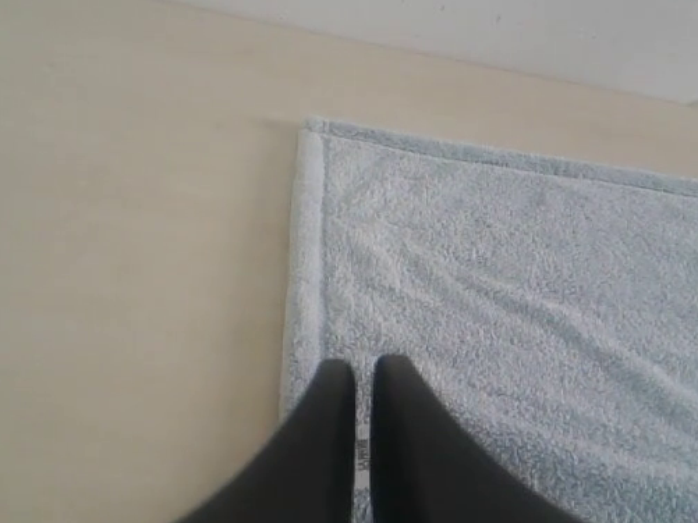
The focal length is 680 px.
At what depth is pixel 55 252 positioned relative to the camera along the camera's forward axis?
1.179 ft

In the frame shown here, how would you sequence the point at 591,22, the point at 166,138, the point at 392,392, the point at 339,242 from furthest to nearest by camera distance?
the point at 591,22, the point at 166,138, the point at 339,242, the point at 392,392

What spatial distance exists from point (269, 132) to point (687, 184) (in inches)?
12.69

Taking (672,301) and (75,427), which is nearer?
(75,427)

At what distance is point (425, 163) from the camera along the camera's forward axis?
1.624ft

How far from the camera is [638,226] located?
474 mm

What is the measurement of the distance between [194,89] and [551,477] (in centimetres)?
37.0

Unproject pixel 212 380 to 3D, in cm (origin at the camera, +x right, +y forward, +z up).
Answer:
(-6.2, 31.5, -5.4)

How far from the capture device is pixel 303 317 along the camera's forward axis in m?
0.35

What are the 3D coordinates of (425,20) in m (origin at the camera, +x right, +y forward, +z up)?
(0.070, 0.626, 0.221)

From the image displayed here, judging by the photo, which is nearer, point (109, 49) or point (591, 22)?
point (109, 49)

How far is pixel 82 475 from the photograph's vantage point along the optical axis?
27.0cm

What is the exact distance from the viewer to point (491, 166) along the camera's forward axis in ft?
1.66

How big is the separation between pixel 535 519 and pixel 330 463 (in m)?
0.02

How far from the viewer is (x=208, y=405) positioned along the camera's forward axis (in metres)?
0.30

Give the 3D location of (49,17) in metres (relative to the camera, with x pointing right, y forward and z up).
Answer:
(-0.241, 0.563, 0.197)

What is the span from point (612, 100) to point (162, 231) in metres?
0.46

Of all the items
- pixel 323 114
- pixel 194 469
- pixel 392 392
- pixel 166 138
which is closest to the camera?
pixel 392 392

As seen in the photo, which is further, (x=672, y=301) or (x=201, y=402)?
(x=672, y=301)

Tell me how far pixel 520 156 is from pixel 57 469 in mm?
383

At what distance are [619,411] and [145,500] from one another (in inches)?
8.83

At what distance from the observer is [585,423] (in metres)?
0.33

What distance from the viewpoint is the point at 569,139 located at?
0.56 metres
